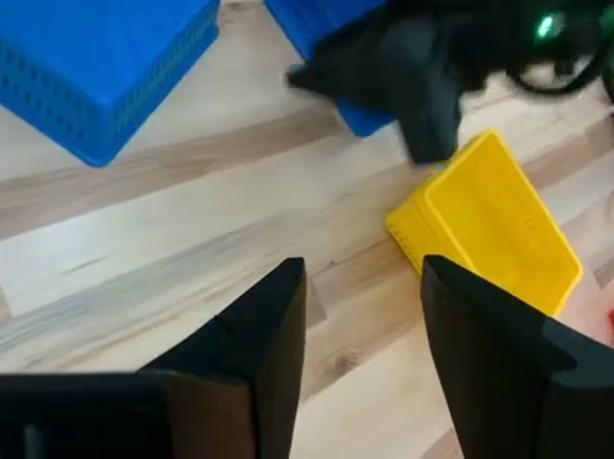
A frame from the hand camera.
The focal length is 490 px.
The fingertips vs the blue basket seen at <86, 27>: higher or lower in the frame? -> lower
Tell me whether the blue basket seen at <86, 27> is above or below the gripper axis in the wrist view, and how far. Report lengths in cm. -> up by 5.1
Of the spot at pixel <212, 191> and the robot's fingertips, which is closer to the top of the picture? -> the spot at pixel <212, 191>
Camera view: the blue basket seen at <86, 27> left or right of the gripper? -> left
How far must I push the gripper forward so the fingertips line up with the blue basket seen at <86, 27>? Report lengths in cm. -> 18.8
